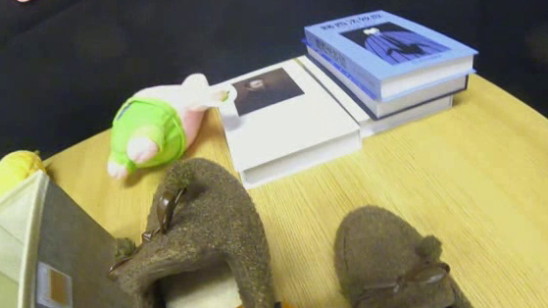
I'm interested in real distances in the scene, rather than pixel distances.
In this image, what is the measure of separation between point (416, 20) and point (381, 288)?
0.782 m

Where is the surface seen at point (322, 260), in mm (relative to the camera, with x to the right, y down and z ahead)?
(45, 111, 278)

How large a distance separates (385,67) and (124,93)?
583 millimetres

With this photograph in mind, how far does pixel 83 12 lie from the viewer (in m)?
0.533

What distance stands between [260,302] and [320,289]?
159 millimetres

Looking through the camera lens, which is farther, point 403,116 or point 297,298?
point 403,116

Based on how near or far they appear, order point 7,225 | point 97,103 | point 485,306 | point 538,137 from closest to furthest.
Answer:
point 485,306
point 7,225
point 538,137
point 97,103

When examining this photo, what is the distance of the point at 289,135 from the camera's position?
388 millimetres

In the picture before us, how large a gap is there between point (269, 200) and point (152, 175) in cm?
20.0

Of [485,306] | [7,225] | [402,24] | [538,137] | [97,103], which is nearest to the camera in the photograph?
[485,306]

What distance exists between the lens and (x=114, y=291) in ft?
0.724

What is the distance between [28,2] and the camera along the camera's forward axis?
0.464m

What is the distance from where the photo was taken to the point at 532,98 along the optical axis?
2.174 feet

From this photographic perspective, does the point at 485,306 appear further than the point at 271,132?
No

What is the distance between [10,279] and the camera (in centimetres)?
26.1

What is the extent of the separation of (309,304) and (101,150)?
0.510m

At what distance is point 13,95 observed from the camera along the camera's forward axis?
22.79 inches

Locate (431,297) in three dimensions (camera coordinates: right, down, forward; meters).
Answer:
(0.101, 0.102, 0.166)

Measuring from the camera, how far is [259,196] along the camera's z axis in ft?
1.202

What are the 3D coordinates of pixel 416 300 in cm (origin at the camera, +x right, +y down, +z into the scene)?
(9.2, 10.5, 16.9)

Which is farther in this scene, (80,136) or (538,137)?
(80,136)

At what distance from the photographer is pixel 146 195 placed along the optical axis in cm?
41.7

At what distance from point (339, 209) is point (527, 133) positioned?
28.7 cm
